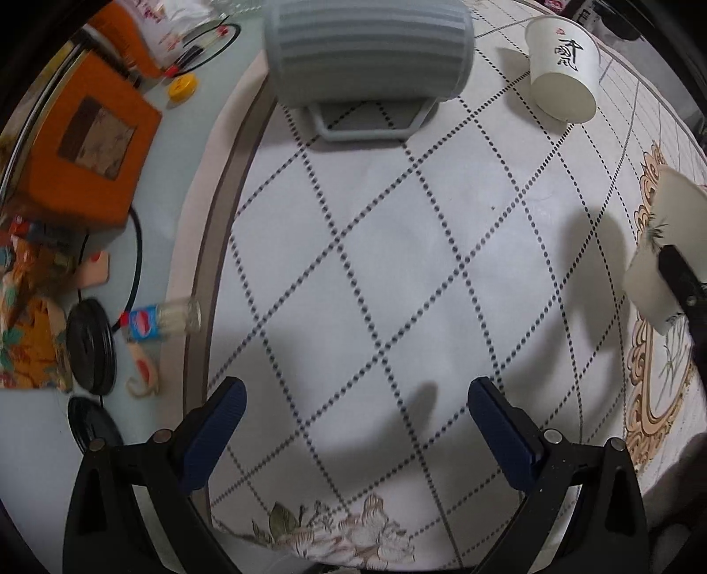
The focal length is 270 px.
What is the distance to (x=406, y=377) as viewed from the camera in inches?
5.38

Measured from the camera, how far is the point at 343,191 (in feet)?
0.464

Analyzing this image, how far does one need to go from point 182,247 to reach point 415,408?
171 millimetres

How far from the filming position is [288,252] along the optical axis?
5.62 inches

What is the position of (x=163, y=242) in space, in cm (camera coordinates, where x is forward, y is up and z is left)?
(15.5, 4.1, 13.6)

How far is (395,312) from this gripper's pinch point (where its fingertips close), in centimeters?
3.6

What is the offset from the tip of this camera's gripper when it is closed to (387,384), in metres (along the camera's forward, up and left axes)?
(0.007, -0.010, -0.017)

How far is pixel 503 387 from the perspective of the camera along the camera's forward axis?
0.133 metres

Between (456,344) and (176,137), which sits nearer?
(456,344)

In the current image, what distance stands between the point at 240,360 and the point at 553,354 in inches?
7.34

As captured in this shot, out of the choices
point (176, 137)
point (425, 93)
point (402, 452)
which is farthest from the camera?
point (176, 137)

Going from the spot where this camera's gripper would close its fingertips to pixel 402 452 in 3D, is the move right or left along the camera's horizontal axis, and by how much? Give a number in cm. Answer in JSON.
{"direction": "right", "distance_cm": 2.7}

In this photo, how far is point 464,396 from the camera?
13.4cm

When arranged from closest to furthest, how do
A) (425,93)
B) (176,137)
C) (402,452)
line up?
(425,93) → (402,452) → (176,137)

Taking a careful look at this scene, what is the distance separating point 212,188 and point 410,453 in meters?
0.202

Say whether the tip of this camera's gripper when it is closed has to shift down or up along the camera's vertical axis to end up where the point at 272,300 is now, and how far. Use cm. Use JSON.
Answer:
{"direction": "up", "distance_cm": 3.4}

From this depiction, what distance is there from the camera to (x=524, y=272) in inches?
5.25

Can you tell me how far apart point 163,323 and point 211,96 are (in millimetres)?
187

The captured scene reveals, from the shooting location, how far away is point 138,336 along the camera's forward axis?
14.2cm

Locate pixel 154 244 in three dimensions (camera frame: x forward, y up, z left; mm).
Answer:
(156, 40, 146)

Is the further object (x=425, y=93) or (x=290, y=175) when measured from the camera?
(x=290, y=175)

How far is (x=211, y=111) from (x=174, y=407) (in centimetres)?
22.6

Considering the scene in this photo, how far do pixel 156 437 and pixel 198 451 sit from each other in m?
0.016

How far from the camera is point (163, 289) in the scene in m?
0.153

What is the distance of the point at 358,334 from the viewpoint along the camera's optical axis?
139mm

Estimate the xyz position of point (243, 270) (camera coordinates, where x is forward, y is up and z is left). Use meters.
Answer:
(0.144, 0.017, 0.063)
